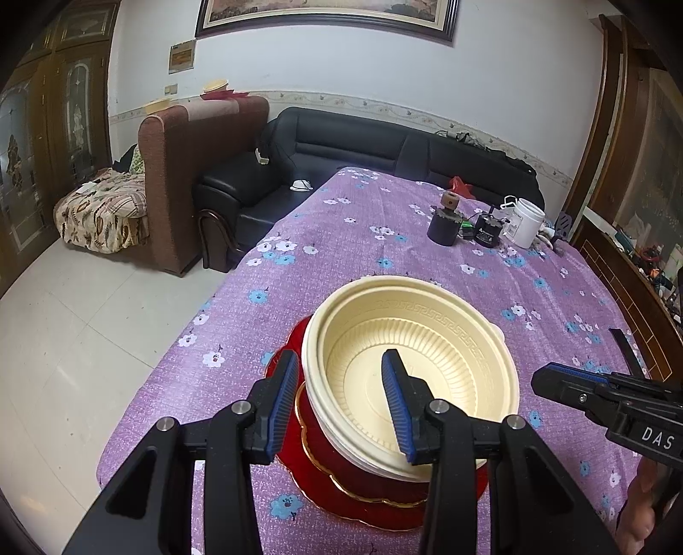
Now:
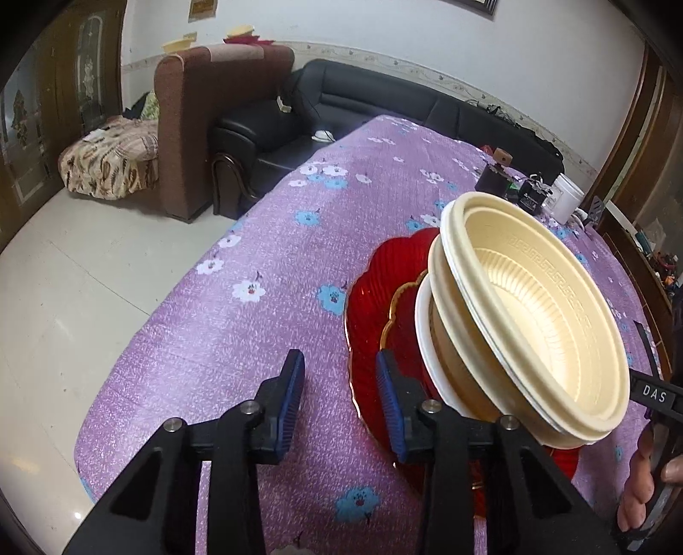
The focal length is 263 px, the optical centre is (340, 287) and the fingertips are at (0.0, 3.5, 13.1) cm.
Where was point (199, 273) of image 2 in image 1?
[180, 345]
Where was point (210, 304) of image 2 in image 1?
[188, 369]
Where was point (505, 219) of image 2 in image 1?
[396, 290]
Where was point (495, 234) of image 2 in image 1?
[393, 304]
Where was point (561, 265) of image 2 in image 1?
[461, 320]
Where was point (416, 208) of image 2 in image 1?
[358, 270]
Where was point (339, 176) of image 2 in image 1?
[288, 251]
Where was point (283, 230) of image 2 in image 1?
[239, 309]
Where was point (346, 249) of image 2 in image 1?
[287, 320]
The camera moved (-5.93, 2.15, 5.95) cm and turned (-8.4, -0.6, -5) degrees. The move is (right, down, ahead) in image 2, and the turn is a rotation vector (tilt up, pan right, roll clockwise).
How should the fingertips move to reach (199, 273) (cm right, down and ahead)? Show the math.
Match in image 1: (180, 345)
Lens distortion: too large to triangulate
Estimated depth ≈ 17.1 cm
Right of the camera ≈ -10.2 cm
Down from the camera ≈ -1.1 cm
From the fingertips = (right, down, depth) - fingertips = (-10.2, -1.1, 17.1) - (0.0, 3.5, 13.1) = (-10.2, -4.6, 4.0) cm
Would the fingertips close on that exact spot? no
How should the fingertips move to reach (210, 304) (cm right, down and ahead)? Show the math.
Match in image 1: (188, 369)
Lens distortion: too large to triangulate
Estimated depth ≈ 15.4 cm
Right of the camera ≈ -8.4 cm
Down from the camera ≈ 1.1 cm
From the fingertips = (right, down, depth) - fingertips = (-8.4, 1.1, 15.4) - (0.0, 3.5, 13.1) = (-8.4, -2.4, 2.3) cm
Would the fingertips close on that exact spot? no
